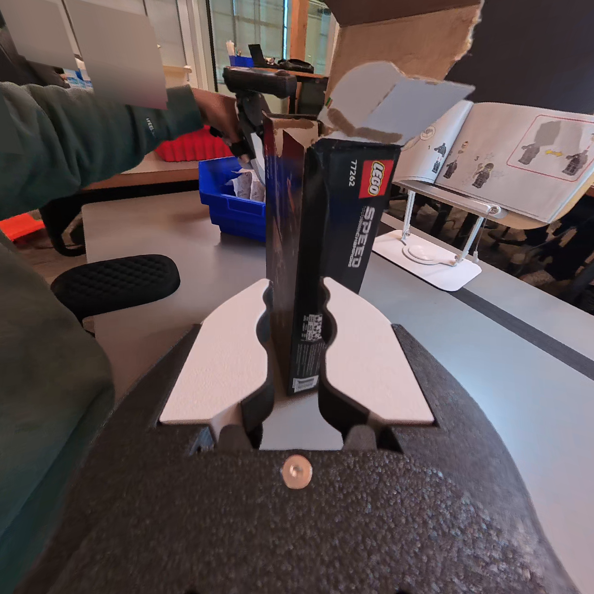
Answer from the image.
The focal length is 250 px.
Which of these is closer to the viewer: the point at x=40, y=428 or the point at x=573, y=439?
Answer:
point at x=40, y=428
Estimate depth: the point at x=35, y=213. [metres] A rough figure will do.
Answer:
2.07
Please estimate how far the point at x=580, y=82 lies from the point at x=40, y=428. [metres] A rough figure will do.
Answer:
0.69
